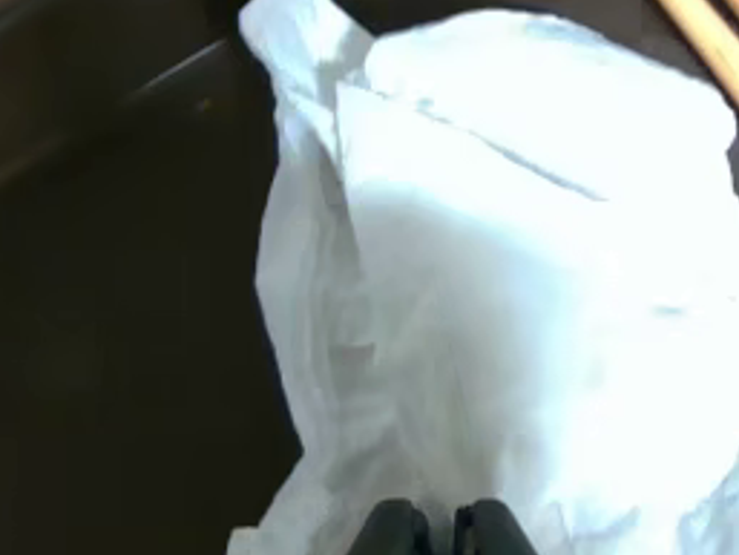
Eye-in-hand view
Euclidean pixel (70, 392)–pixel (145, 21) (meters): 0.052
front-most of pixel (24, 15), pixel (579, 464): pixel (579, 464)
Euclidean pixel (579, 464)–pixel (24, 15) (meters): 0.098
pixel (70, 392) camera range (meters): 0.126
